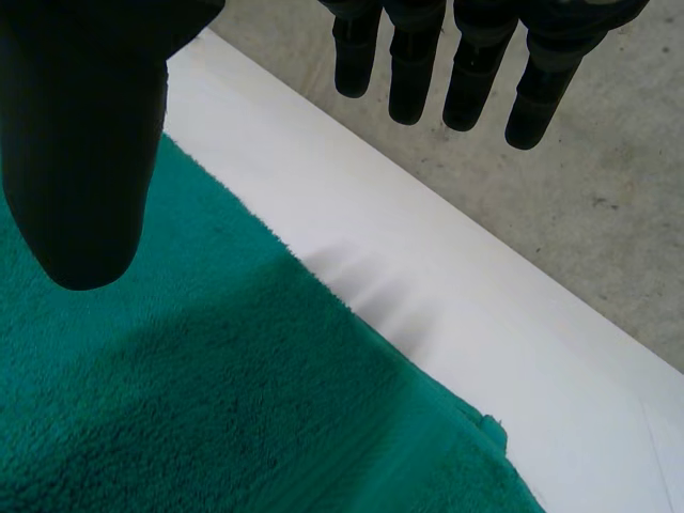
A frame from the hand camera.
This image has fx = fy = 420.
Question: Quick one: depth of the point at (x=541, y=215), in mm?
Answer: 537 millimeters, roughly.

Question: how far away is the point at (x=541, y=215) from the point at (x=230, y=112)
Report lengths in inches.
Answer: Estimated: 15.7 inches.

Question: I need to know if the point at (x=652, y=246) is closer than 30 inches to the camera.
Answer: Yep

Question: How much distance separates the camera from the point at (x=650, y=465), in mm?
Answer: 332 millimeters.

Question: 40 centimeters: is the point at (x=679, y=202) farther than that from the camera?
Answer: Yep

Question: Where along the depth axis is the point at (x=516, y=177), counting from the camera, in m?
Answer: Maybe 0.537 meters.

